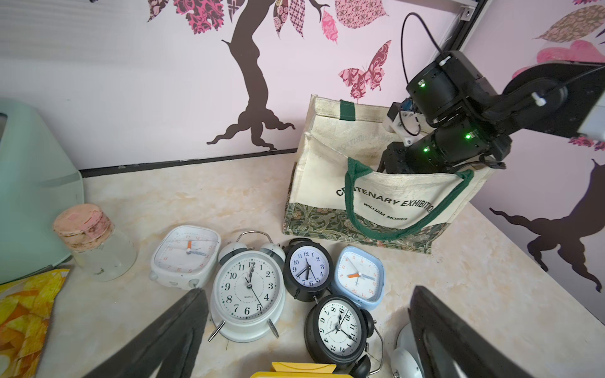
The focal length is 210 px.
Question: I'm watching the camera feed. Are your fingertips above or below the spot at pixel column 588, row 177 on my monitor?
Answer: below

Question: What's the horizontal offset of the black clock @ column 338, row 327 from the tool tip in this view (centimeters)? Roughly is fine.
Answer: 5 right

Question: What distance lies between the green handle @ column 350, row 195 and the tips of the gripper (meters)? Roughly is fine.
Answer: 0.23

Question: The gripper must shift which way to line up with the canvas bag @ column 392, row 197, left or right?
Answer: right

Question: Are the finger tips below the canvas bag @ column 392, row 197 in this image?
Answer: yes

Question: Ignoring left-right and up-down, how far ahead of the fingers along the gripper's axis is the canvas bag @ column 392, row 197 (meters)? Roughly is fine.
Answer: 0.22

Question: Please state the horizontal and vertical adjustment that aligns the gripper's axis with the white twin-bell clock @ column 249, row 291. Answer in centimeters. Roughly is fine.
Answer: 8 left, 20 down

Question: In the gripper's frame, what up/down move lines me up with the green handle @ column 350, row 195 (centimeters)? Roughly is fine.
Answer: 7 down

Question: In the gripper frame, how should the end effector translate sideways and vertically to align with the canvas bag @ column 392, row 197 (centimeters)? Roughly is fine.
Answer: 13 right, 8 down

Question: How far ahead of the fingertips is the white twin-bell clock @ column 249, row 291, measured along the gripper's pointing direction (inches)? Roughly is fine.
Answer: 6

